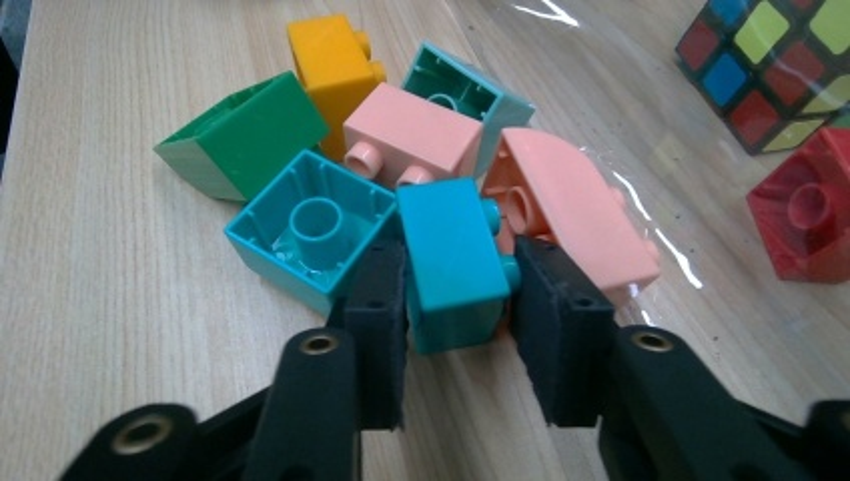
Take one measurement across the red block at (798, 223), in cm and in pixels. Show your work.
Actual size ≈ 3.8 cm
Edges: (798, 149), (798, 279)
Size in the image = 279 − 149 = 130 px
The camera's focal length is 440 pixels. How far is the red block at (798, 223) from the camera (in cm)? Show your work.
Depth = focal length × actual size ÷ size in the image = 440 × 3.8 ÷ 130 = 12.9 cm
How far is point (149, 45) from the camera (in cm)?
17.4
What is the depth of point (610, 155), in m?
0.15
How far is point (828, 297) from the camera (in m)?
0.13
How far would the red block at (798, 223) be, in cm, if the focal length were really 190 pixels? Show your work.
Depth = focal length × actual size ÷ size in the image = 190 × 3.8 ÷ 130 = 5.6 cm
